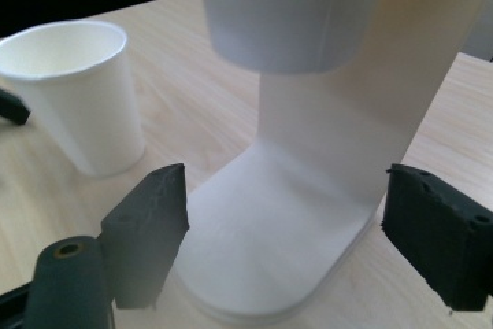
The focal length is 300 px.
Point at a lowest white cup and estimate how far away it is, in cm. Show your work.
Pixel: (60, 61)
Opposite edges: (42, 124), (123, 52)
Apparent size = √((123 - 42)² + (124 - 52)²) = 108 px
Real size ≈ 7.0 cm
Distance = focal length × real size / apparent size = 300 × 7.0 / 108 = 19.4 cm
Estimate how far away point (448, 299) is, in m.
0.075
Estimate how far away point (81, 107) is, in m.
0.179
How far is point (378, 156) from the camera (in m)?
0.164
